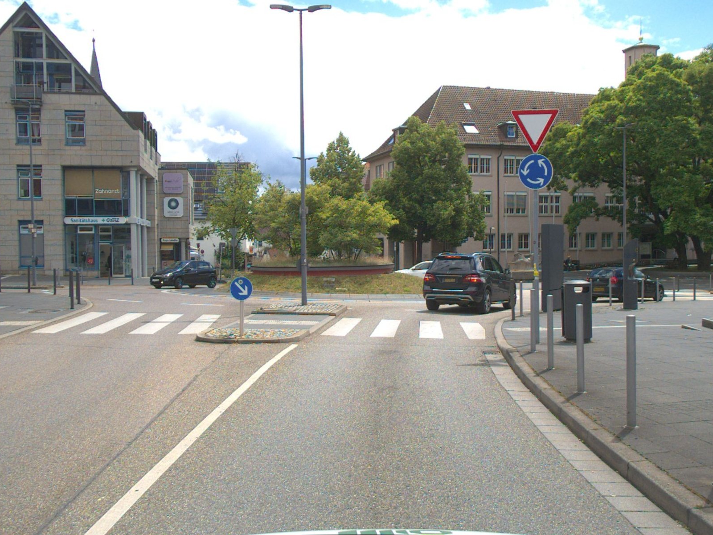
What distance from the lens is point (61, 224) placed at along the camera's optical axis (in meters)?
46.3

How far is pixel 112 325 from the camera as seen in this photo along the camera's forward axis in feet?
54.1

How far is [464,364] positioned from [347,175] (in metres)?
69.2

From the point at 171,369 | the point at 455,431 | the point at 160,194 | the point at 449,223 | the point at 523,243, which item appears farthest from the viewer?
the point at 523,243

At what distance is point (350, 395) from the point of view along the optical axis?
830 centimetres

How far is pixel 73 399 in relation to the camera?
8139 mm

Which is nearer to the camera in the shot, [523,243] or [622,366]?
[622,366]

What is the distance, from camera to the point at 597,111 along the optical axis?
54.3m

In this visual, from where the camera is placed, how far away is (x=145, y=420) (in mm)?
6950

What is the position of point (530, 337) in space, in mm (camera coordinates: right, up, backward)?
(3332, -1270, -13762)

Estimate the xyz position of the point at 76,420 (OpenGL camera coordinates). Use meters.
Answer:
(-2.75, -1.43, -7.08)

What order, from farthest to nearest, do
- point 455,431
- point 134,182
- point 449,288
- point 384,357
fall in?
1. point 134,182
2. point 449,288
3. point 384,357
4. point 455,431

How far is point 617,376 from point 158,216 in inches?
2079

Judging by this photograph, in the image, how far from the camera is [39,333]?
48.4ft

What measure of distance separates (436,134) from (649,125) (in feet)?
52.2

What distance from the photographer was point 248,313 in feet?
64.8

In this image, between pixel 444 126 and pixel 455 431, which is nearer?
pixel 455 431

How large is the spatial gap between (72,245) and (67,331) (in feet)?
119

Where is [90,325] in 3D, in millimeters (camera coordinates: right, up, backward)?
(-6044, -1260, -16373)

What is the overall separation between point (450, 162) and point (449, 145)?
5.19 ft

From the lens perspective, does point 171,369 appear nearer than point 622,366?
No

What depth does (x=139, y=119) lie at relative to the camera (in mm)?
49387

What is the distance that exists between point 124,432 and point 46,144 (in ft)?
145
